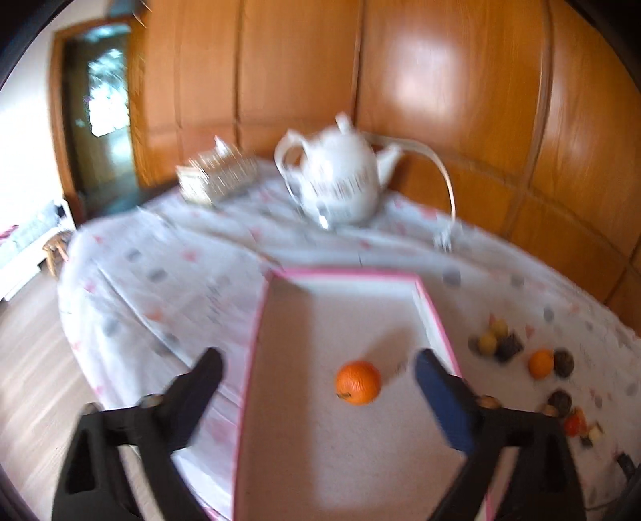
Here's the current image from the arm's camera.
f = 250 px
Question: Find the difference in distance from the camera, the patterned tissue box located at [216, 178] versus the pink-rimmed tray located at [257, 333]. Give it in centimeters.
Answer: 24.0 cm.

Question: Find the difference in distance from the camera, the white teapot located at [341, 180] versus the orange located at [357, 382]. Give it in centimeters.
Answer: 20.2 cm.

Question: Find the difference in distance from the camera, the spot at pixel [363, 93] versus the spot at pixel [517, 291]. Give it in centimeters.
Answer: 9.5 cm.

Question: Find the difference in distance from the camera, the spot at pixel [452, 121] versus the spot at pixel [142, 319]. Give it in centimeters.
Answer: 10.1 cm.

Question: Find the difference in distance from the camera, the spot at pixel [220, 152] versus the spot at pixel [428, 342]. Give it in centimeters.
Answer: 23.7 cm.

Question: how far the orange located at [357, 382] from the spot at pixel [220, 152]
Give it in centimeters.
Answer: 55.3 cm.

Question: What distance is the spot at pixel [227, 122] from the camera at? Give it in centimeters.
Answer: 61.6 cm.

